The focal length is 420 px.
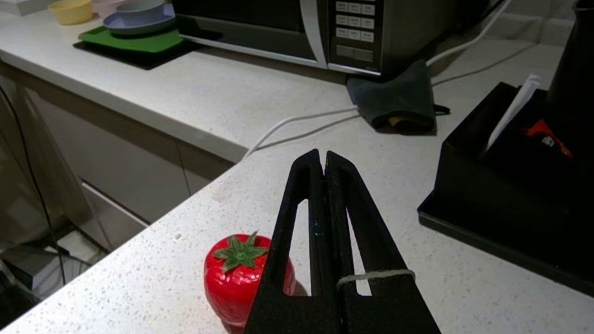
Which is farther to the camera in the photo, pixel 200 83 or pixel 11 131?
pixel 11 131

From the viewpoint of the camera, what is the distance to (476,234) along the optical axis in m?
0.406

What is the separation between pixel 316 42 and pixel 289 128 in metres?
0.158

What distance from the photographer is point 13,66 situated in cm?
109.1

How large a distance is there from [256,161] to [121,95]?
1.144 feet

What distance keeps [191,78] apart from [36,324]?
1.724 feet

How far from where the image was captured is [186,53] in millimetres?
885

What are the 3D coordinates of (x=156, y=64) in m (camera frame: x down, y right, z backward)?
(-0.207, -0.284, -0.851)

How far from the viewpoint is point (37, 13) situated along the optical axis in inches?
50.26

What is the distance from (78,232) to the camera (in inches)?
63.62

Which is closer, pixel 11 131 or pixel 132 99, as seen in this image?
pixel 132 99

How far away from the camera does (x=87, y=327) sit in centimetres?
35.7

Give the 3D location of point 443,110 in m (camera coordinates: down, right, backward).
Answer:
(-0.083, 0.217, -0.624)

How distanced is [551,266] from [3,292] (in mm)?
1114

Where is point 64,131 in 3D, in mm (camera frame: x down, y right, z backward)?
(-94, -616, -1100)

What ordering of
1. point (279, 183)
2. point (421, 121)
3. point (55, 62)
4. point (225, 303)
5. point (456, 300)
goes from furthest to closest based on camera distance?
1. point (55, 62)
2. point (421, 121)
3. point (279, 183)
4. point (456, 300)
5. point (225, 303)

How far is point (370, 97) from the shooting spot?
61.4 centimetres

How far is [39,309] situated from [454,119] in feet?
1.831

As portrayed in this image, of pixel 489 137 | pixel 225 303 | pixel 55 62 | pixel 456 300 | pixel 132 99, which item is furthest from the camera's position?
pixel 55 62

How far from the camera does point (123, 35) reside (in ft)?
3.165

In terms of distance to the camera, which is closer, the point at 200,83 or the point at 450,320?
the point at 450,320

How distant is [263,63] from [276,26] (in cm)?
10.6

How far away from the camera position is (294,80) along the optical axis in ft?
2.430
